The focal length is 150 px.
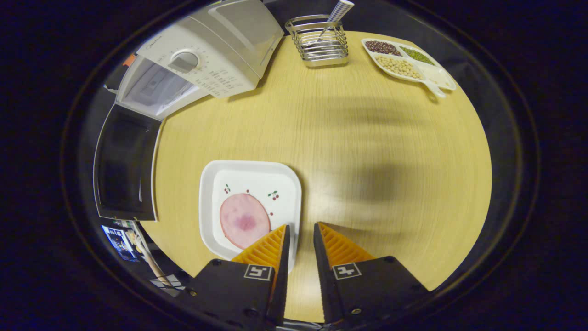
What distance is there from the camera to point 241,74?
14.7cm

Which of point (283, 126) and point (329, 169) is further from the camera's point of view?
point (283, 126)

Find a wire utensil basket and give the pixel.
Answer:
(319, 41)

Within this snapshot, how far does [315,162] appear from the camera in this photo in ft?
0.52

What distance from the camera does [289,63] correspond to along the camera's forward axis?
7.71 inches

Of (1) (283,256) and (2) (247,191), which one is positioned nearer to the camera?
(1) (283,256)

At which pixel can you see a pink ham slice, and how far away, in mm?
[244, 220], 167 mm

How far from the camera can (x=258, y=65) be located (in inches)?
6.75

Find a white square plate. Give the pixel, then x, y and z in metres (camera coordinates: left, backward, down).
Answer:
[251, 184], at (0.055, -0.176, 0.022)

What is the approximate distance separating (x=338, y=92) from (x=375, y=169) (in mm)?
120

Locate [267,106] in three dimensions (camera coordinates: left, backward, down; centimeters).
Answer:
(4.1, -19.1, -10.2)

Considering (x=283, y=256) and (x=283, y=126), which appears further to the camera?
(x=283, y=126)

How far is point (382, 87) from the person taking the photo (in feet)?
0.48

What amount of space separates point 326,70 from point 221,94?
171 millimetres

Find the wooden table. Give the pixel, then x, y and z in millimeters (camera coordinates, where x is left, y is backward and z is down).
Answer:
(376, 138), at (-91, -142, -39)

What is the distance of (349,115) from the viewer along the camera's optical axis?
155mm

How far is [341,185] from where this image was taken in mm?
147

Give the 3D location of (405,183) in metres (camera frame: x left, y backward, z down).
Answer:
(-0.120, -0.126, 0.018)

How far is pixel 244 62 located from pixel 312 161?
17.9 centimetres

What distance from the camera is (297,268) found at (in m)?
0.14

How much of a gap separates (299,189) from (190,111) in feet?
1.09

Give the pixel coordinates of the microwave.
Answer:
(206, 50)
